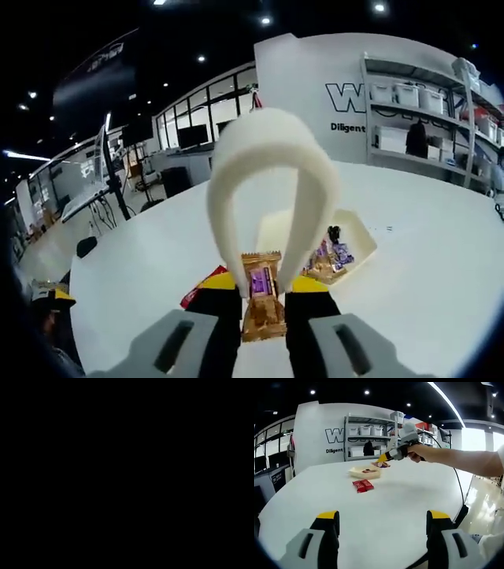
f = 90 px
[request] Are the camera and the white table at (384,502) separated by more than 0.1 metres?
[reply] Yes
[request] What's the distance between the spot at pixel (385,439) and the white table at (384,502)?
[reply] It comes to 2.60 metres.
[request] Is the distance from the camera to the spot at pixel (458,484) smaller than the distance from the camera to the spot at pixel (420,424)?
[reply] Yes
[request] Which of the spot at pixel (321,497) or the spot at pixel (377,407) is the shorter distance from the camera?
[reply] The spot at pixel (321,497) is the nearer one.
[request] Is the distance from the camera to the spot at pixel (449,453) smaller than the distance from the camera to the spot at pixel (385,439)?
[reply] Yes
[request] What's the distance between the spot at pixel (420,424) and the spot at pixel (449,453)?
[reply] roughly 4.21 metres
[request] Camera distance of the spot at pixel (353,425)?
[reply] That's 2.26 metres.
